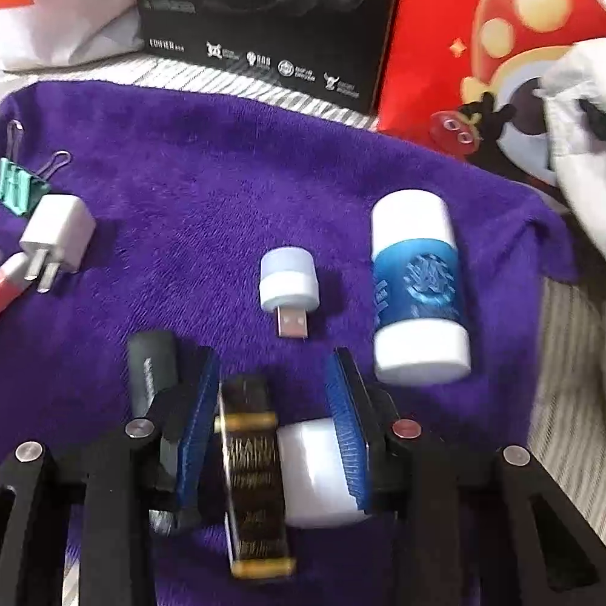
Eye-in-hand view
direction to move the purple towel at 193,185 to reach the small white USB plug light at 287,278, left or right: right
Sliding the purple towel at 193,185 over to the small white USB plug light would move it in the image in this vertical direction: down.
